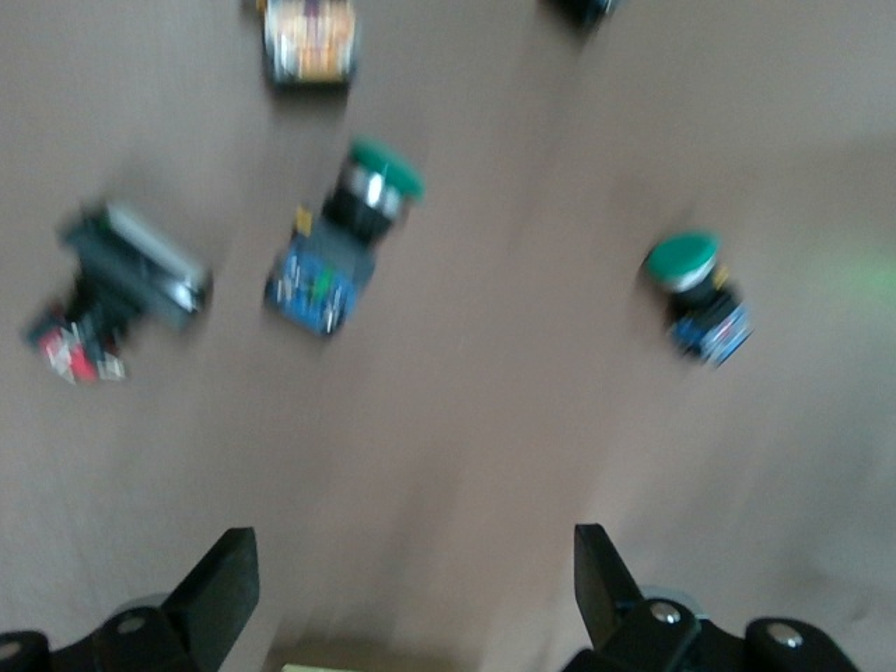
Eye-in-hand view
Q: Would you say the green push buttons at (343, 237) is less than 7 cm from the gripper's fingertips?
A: No
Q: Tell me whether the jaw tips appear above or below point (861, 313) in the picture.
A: Below
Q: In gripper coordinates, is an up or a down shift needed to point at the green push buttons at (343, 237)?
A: Up
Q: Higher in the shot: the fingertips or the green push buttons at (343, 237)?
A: The green push buttons at (343, 237)
